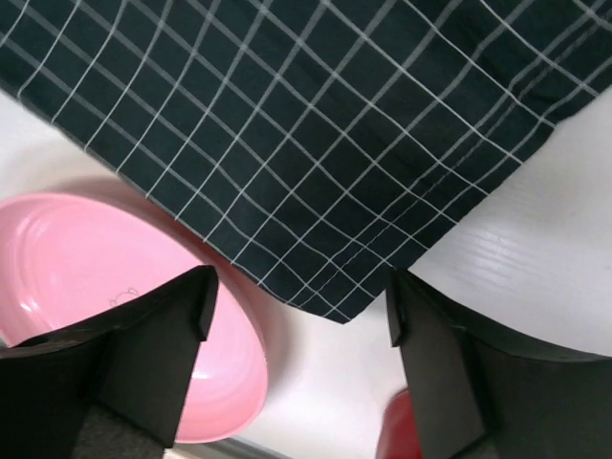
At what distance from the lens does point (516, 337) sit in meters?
0.079

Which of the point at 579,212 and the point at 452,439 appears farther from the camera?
the point at 579,212

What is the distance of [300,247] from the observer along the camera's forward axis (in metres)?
0.183

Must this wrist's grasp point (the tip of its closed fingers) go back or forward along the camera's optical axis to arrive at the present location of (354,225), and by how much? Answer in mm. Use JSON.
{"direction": "forward", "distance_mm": 24}

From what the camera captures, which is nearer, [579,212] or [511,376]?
[511,376]

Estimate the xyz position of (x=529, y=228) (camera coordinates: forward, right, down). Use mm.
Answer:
(161, 93, 1)

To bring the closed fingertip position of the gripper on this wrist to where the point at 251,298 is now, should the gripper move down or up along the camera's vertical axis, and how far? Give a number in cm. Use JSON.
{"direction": "down", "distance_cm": 2.3}

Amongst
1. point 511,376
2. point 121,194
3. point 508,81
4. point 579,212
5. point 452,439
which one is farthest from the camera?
point 121,194

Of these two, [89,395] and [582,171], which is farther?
[582,171]

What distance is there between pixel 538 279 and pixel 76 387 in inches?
7.11

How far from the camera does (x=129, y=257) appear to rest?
0.224 meters

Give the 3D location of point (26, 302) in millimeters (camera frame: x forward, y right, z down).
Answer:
(257, -200, 53)

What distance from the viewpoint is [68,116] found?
6.95 inches

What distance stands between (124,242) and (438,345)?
0.190m

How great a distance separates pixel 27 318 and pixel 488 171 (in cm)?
30.7

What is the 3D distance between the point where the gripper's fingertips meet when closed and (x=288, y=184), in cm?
4.4

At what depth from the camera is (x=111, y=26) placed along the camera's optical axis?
0.156 metres

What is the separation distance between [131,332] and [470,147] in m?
0.132

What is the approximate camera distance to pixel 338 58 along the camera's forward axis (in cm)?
14.3

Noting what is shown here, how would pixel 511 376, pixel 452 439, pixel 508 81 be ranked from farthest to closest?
pixel 508 81, pixel 452 439, pixel 511 376

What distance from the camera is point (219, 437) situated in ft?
0.834

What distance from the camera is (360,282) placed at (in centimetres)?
18.5

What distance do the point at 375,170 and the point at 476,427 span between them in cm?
10.8

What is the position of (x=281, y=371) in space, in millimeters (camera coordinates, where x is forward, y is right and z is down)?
(248, -22, 96)

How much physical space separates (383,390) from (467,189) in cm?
14.4

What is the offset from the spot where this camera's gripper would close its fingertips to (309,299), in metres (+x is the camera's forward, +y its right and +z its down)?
(0.043, 0.003, 0.018)

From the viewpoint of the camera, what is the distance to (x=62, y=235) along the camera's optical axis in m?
0.227
